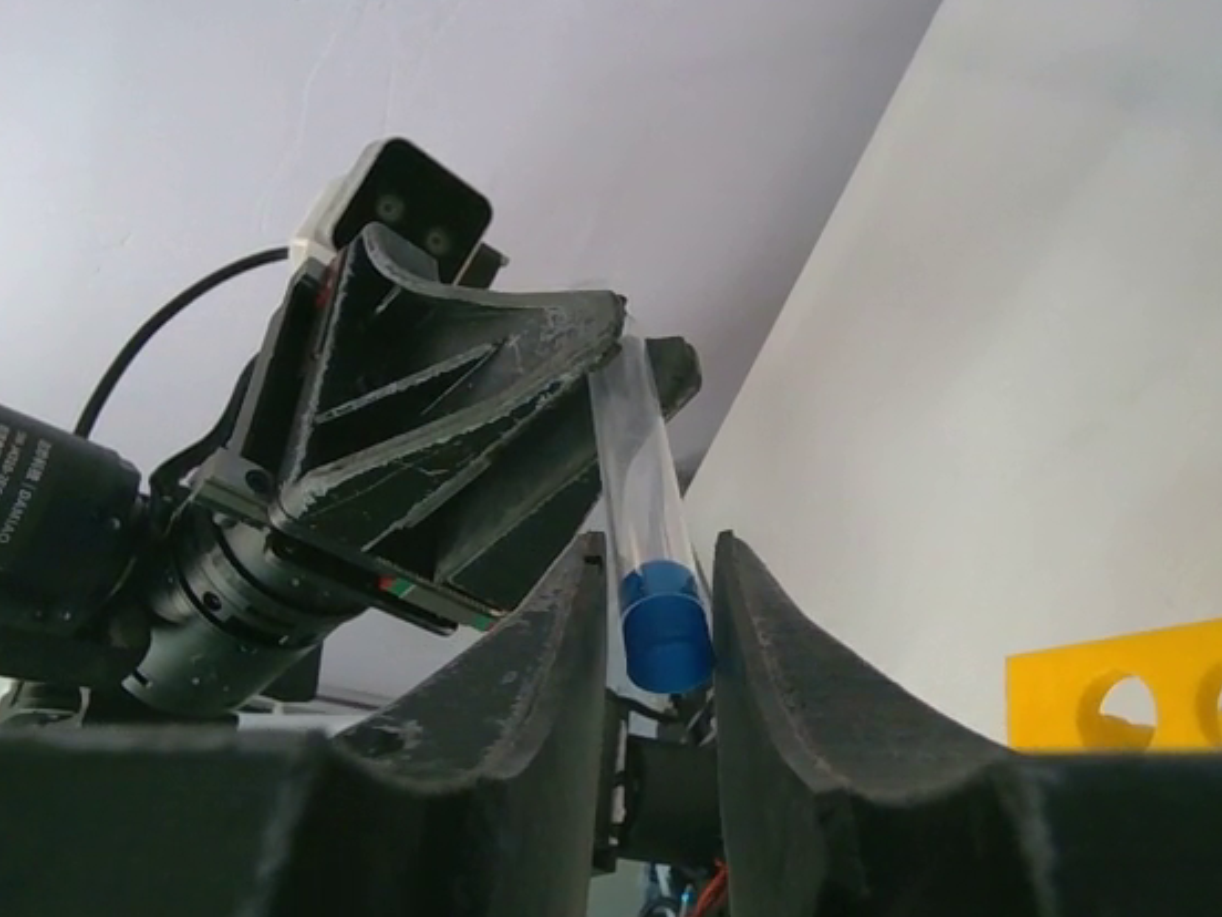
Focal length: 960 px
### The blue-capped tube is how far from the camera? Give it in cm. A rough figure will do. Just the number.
13

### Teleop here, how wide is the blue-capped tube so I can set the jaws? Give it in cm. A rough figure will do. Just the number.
1

